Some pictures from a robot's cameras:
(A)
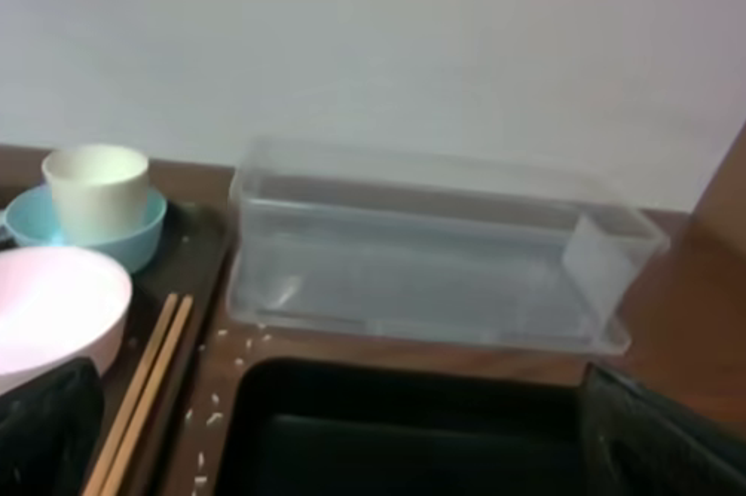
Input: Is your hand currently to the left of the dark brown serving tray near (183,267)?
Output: no
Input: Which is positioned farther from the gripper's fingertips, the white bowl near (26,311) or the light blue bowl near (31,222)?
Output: light blue bowl
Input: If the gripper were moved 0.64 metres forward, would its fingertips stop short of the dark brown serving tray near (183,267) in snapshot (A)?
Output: no
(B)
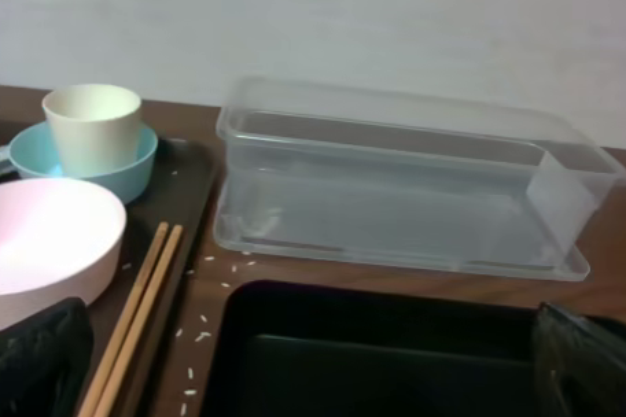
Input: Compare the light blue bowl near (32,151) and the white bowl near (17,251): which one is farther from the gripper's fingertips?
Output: light blue bowl
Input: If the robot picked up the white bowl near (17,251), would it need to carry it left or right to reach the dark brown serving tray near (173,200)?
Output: right
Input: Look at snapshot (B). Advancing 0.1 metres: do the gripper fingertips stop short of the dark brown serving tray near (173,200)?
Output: yes
